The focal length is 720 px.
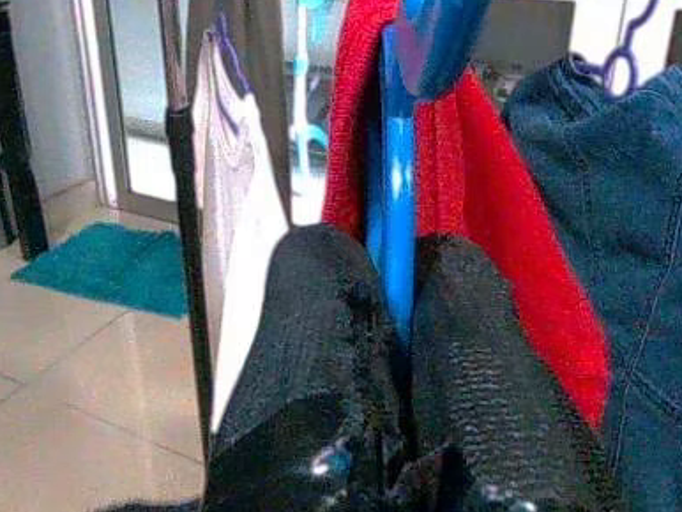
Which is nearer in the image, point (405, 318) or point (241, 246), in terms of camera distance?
point (405, 318)

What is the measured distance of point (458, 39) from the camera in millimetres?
62

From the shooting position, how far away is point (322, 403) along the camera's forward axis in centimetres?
6.2

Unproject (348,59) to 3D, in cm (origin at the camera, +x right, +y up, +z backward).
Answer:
(0.1, 3.2, -11.1)

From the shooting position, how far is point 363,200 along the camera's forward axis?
111 millimetres

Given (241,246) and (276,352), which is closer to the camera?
(276,352)

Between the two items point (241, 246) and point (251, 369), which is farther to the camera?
point (241, 246)

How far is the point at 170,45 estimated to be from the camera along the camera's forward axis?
0.729m

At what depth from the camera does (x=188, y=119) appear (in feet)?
2.440

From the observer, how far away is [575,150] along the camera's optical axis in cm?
49.1

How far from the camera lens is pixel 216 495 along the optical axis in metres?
0.063

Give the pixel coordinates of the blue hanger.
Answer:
(437, 43)

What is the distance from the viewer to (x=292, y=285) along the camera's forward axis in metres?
0.079

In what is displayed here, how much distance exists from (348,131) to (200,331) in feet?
2.444

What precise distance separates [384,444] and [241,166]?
576 mm

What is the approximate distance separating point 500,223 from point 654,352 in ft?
1.181

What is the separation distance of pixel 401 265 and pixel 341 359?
0.022 m

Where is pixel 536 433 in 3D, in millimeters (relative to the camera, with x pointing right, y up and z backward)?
(16, -15, -61)
